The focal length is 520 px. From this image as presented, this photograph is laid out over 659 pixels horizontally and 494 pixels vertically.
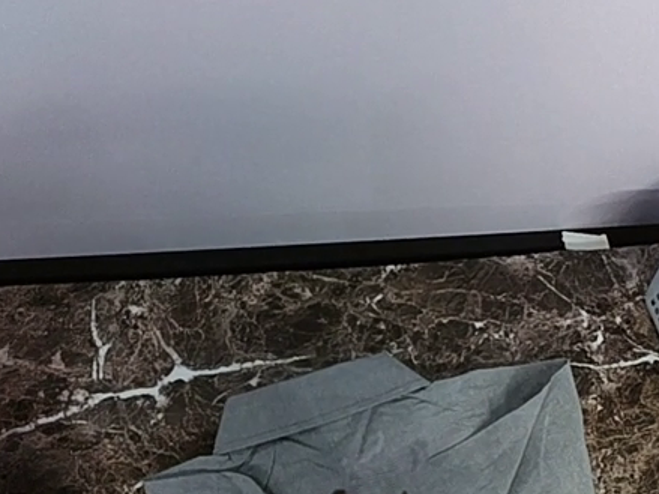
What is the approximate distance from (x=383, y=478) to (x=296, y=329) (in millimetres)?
138

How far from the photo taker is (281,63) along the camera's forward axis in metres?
0.298

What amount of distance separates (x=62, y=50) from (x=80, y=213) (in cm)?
16.1

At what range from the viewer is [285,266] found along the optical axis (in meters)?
0.455

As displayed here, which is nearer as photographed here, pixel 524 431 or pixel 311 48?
pixel 311 48

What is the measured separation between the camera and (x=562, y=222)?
512 mm

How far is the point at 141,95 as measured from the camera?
11.87 inches

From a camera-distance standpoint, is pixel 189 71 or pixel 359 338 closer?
pixel 189 71

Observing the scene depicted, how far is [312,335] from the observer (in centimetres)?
41.7

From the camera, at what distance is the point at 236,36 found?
0.277 metres

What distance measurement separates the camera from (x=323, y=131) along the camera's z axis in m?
0.354

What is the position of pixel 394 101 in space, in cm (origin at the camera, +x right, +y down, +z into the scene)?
(4.3, -9.9, 33.9)

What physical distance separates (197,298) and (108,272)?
0.088 meters

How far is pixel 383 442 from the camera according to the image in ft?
1.215

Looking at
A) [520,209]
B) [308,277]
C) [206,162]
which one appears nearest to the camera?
[206,162]

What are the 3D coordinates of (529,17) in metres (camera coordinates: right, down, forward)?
(0.125, -0.145, 0.286)

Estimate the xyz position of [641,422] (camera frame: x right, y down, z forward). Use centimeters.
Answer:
(29.2, 16.8, 40.5)

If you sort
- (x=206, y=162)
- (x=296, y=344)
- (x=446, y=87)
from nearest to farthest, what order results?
(x=446, y=87) < (x=206, y=162) < (x=296, y=344)

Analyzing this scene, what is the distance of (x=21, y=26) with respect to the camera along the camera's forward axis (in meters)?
0.239

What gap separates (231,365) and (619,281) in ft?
1.309

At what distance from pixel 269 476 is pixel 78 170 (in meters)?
0.263

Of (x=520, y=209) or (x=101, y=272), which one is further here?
(x=520, y=209)

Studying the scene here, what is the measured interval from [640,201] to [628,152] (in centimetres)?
11.1
